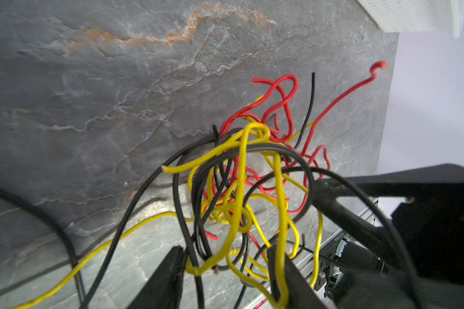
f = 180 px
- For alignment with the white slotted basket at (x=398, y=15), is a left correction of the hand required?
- no
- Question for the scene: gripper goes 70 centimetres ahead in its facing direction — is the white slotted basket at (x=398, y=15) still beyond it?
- no
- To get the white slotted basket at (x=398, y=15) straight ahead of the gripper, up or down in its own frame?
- up
